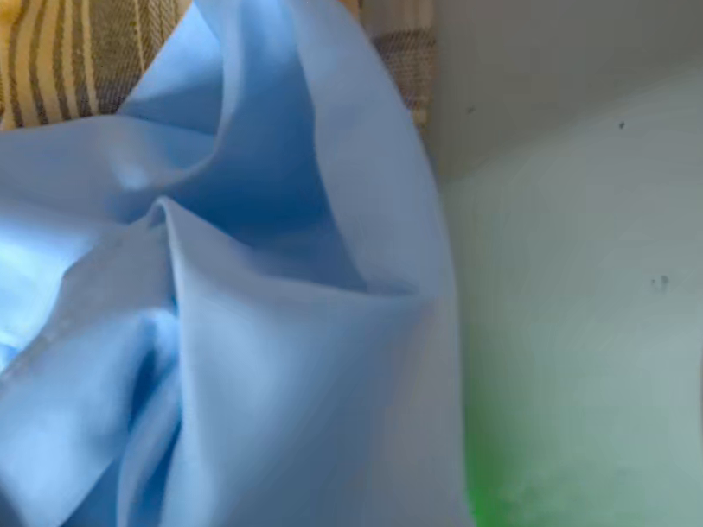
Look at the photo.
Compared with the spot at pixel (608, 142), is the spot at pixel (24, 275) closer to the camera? yes
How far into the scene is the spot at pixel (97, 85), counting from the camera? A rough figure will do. 16 centimetres
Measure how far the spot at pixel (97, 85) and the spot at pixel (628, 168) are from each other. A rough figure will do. 14 centimetres
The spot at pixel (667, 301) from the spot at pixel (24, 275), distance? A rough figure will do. 15 centimetres
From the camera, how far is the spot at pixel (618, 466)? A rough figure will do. 17 centimetres
